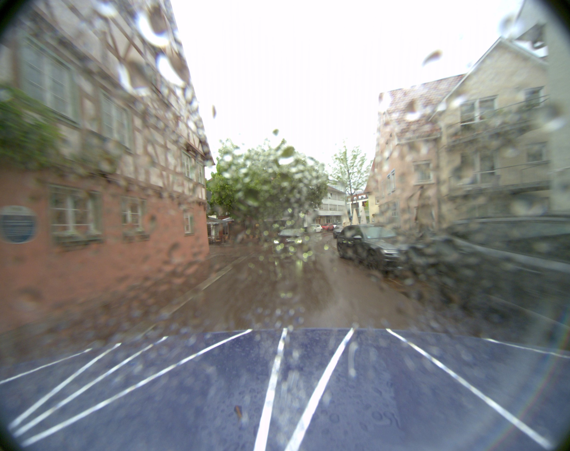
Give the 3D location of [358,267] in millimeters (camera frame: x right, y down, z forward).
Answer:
(2733, 1485, 7559)

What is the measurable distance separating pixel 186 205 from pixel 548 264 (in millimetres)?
10661

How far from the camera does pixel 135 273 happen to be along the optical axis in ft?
19.3

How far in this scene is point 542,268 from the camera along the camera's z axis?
258cm

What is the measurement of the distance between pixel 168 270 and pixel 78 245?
139 inches

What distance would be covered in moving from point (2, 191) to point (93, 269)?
6.97ft

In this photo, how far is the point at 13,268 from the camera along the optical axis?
3298 millimetres

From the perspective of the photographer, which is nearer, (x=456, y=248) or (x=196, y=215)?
(x=456, y=248)

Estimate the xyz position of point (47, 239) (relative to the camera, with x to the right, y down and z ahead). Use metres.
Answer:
(-4.50, 0.22, 3.78)

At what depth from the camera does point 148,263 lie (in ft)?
21.3

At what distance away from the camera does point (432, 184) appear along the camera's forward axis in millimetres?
12053

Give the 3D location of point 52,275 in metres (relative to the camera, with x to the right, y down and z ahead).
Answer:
(-4.46, 0.91, 3.82)

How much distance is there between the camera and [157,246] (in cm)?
696

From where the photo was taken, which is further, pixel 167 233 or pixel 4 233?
pixel 167 233

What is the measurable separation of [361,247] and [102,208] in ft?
24.1

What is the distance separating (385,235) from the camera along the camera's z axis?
794 cm

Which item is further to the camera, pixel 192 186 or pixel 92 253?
pixel 192 186

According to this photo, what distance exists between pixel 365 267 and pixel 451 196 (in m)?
8.50

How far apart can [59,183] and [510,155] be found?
1767 cm

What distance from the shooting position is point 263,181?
70.6ft

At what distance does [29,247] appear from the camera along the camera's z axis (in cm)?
352

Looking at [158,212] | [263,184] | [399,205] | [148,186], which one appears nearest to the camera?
[148,186]

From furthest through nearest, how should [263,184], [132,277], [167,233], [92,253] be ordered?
1. [263,184]
2. [167,233]
3. [132,277]
4. [92,253]
